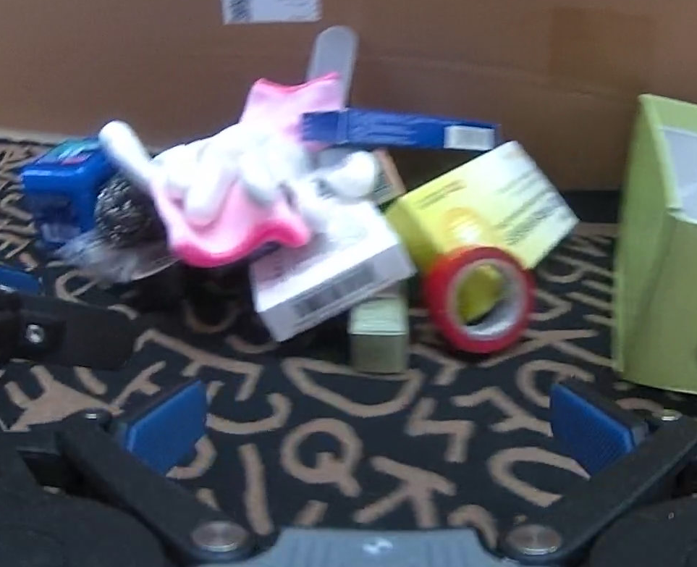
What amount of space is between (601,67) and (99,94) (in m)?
0.426

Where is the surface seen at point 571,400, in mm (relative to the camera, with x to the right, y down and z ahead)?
(48, 26, 107)

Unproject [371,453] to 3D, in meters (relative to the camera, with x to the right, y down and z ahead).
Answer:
(0.008, 0.065, 0.194)

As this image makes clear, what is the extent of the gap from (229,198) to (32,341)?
4.86 inches

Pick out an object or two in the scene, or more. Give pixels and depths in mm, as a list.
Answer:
- blue box [60,195]: 266 mm
- steel scourer [125,216]: 249 mm
- blue carton [396,129]: 285 mm
- red tape roll [480,307]: 241 mm
- small olive box [378,339]: 220 mm
- white box [331,274]: 224 mm

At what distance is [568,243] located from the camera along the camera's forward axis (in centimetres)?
31.4

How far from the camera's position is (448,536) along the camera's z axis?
0.059m

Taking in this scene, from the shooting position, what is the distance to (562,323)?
0.833ft

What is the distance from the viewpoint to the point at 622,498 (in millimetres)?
61

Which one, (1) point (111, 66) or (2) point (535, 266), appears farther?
(1) point (111, 66)

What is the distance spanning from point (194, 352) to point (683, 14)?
354mm

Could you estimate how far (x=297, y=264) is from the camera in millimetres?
234

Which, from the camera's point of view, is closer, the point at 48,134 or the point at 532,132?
the point at 532,132

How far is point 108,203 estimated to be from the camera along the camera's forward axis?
0.821 ft

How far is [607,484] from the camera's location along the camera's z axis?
6.5 centimetres

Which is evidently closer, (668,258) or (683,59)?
(668,258)

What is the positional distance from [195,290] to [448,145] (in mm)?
167

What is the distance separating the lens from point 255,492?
179mm
